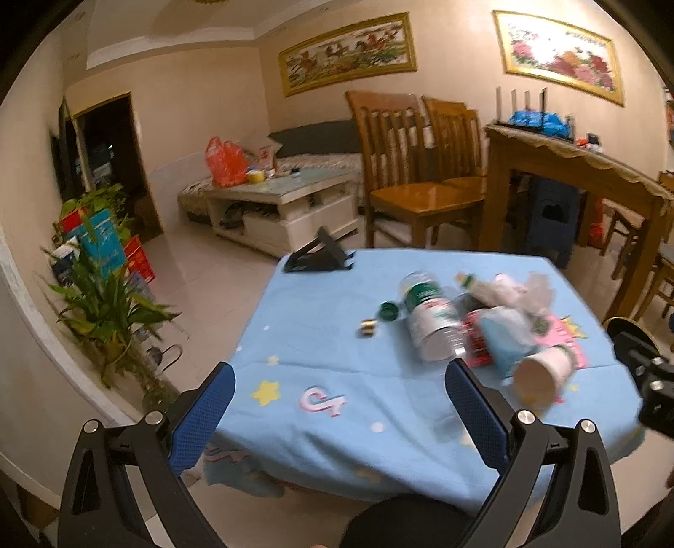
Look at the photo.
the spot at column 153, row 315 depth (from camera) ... 2 ft
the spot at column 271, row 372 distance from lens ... 1 ft
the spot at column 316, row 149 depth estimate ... 9 ft
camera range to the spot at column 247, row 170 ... 6 ft
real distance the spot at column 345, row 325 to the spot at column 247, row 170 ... 6 ft
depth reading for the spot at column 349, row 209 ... 6 ft
